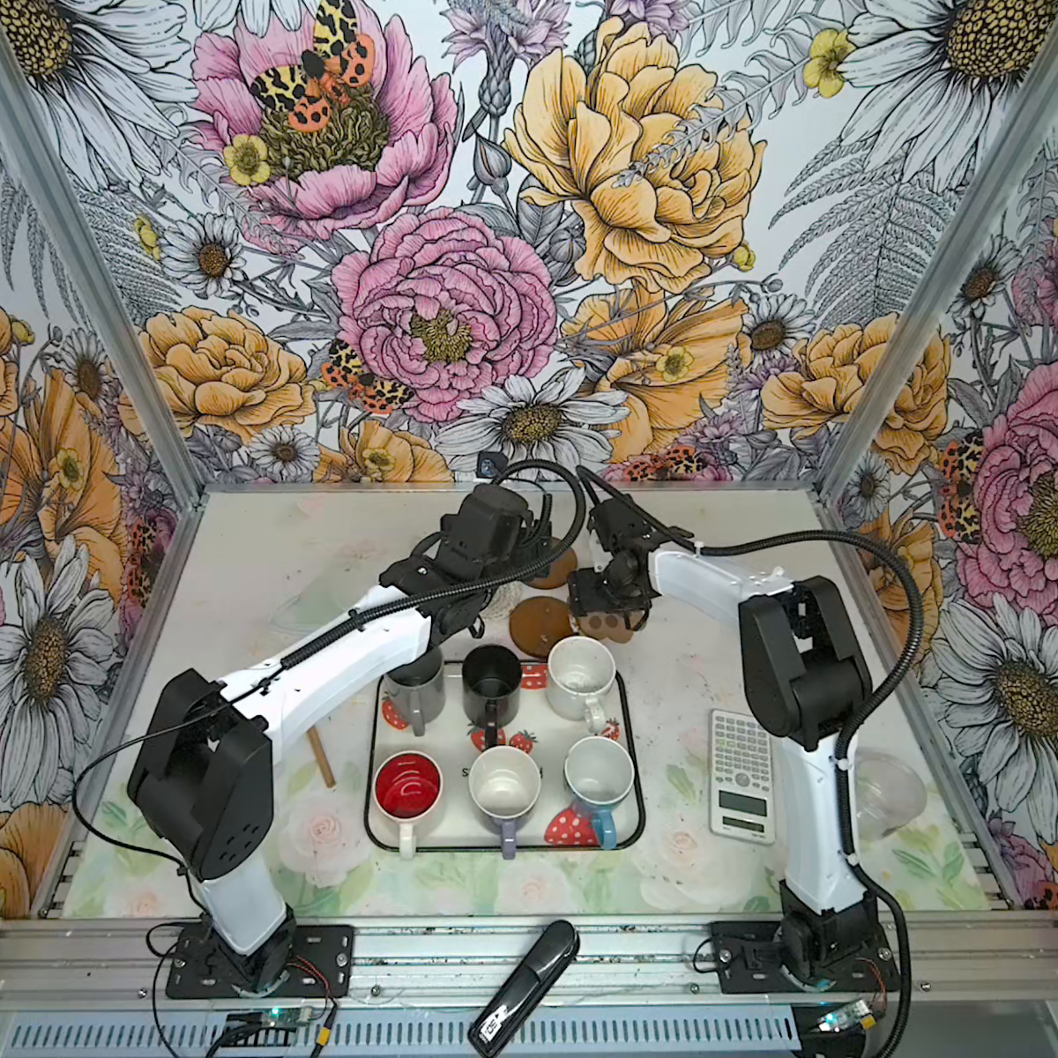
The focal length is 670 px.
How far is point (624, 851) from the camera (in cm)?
82.9
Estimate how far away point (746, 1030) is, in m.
0.714
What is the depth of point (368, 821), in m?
0.837
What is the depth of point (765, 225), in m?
0.934
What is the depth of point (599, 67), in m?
0.793
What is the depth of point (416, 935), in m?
0.786
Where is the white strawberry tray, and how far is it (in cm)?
(539, 776), 80.3 cm
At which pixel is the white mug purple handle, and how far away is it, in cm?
(503, 782), 87.8 cm
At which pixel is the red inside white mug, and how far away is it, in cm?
(407, 786), 86.0 cm
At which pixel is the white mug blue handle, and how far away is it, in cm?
(596, 769), 86.6 cm
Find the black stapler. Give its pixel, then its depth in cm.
(559, 945), 70.9 cm
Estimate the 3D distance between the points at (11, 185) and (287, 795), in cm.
83.0
